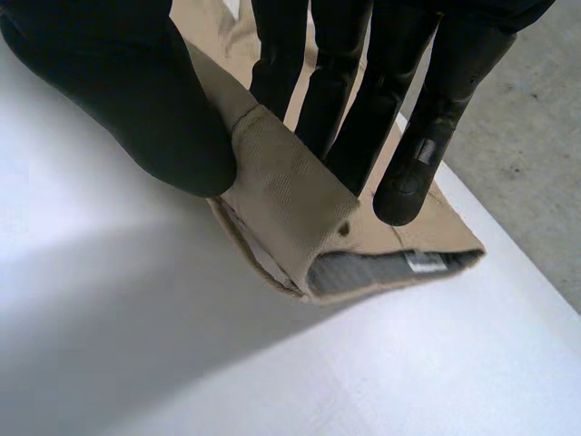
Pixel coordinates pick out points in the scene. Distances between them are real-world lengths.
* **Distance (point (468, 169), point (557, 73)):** 19 cm
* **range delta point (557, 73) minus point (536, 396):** 16 cm
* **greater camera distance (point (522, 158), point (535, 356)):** point (522, 158)
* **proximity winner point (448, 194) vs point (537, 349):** point (537, 349)
